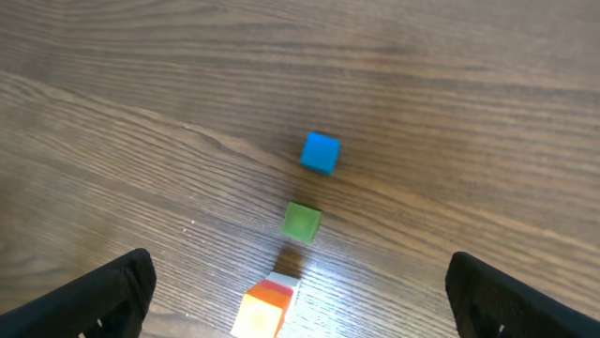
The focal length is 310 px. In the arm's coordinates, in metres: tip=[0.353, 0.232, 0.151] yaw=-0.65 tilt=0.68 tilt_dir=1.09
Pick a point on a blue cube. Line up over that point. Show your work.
Blue cube: pixel (320, 153)
Where the gripper would land: (325, 241)
Error right in the picture ≈ -0.004 m
Error up in the picture ≈ 0.070 m
Picture right, in the arm's axes = (cos(yaw), sin(yaw)) = (cos(-0.65), sin(-0.65)) = (0.796, -0.605)
Picture up, in the arm's axes = (-sin(yaw), cos(yaw)) = (0.605, 0.796)
Move = error right · picture right + error up · picture up = -0.004 · (0.796, -0.605) + 0.070 · (0.605, 0.796) = (0.039, 0.058) m
New position = tip + move = (0.353, 0.232) + (0.039, 0.058) = (0.392, 0.290) m
Distance to move = √(0.039² + 0.058²) = 0.070 m
Lined up before the move (within 0.02 m)? 0.070 ≥ 0.02, so no
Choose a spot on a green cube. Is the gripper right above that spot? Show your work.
Green cube: pixel (302, 222)
Where the gripper would land: (325, 241)
Error right in the picture ≈ -0.017 m
Error up in the picture ≈ 0.016 m
Picture right, in the arm's axes = (cos(yaw), sin(yaw)) = (cos(-0.65), sin(-0.65)) = (0.796, -0.605)
Picture up, in the arm's axes = (-sin(yaw), cos(yaw)) = (0.605, 0.796)
Move = error right · picture right + error up · picture up = -0.017 · (0.796, -0.605) + 0.016 · (0.605, 0.796) = (-0.004, 0.023) m
New position = tip + move = (0.353, 0.232) + (-0.004, 0.023) = (0.349, 0.255) m
Distance to move = √((-0.004)² + 0.023²) = 0.023 m
Lined up (within 0.02 m)? 0.023 ≥ 0.02, so no
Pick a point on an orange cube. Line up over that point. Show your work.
Orange cube: pixel (270, 299)
Where the gripper would land: (325, 241)
Error right in the picture ≈ -0.031 m
Error up in the picture ≈ -0.034 m
Picture right, in the arm's axes = (cos(yaw), sin(yaw)) = (cos(-0.65), sin(-0.65)) = (0.796, -0.605)
Picture up, in the arm's axes = (-sin(yaw), cos(yaw)) = (0.605, 0.796)
Move = error right · picture right + error up · picture up = -0.031 · (0.796, -0.605) + (-0.034) · (0.605, 0.796) = (-0.045, -0.008) m
New position = tip + move = (0.353, 0.232) + (-0.045, -0.008) = (0.308, 0.224) m
Distance to move = √((-0.045)² + (-0.008)²) = 0.046 m
Lined up before the move (within 0.02 m)? 0.046 ≥ 0.02, so no
